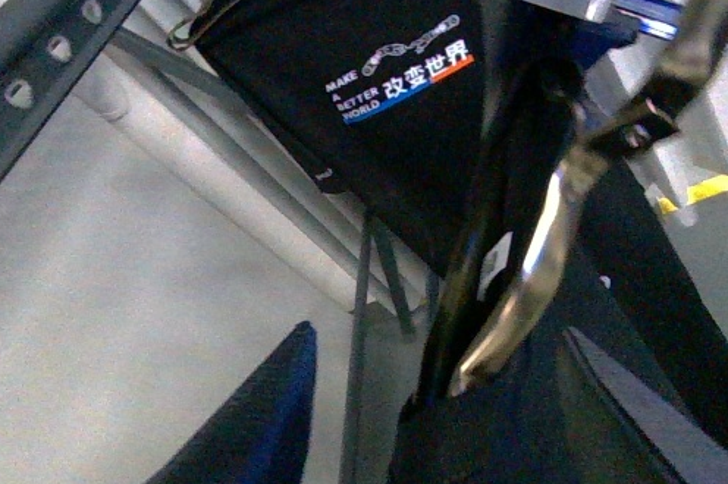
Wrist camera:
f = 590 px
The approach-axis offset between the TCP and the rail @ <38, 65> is 30.1cm.
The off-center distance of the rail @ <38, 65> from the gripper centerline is 22.7cm left.
